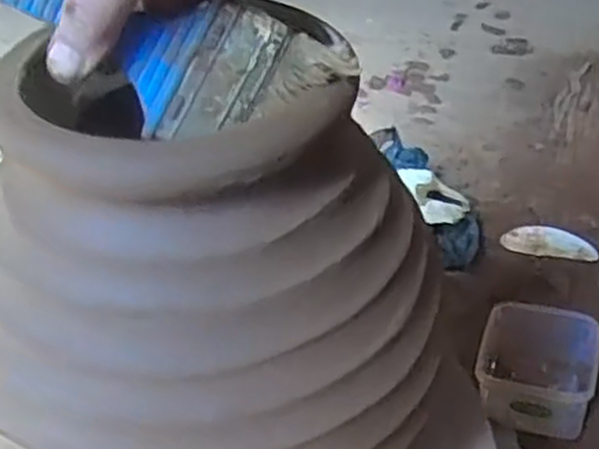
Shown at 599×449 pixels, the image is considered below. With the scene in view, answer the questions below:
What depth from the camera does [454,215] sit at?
3.571ft

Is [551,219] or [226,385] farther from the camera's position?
[551,219]

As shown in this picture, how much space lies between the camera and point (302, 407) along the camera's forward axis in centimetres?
36.0

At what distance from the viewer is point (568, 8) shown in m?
1.675

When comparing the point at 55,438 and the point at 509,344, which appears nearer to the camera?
the point at 55,438

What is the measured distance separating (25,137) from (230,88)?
89mm

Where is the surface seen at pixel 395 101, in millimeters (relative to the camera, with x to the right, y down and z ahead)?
(187, -237, 1485)

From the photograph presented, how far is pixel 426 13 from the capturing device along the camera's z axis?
1722 millimetres

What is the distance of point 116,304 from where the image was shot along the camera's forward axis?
34.2 cm

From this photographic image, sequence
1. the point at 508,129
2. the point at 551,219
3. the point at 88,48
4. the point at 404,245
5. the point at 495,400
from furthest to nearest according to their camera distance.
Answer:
the point at 508,129
the point at 551,219
the point at 495,400
the point at 404,245
the point at 88,48

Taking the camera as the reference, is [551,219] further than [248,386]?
Yes

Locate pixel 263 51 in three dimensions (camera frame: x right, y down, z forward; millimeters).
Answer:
(-16, -76, 340)

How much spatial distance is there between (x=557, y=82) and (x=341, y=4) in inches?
20.89

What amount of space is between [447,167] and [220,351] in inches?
39.82

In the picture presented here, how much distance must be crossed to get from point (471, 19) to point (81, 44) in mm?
1547

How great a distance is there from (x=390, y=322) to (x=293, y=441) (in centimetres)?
7.5

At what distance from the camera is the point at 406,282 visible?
1.313ft

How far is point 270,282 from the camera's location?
0.351m

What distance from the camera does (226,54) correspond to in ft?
1.114

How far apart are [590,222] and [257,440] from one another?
3.071 ft

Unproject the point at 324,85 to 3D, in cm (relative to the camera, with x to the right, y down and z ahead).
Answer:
(1.2, -6.4, 35.3)

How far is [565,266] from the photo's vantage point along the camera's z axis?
3.616ft

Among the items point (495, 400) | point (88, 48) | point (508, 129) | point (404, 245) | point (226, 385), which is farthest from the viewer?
point (508, 129)
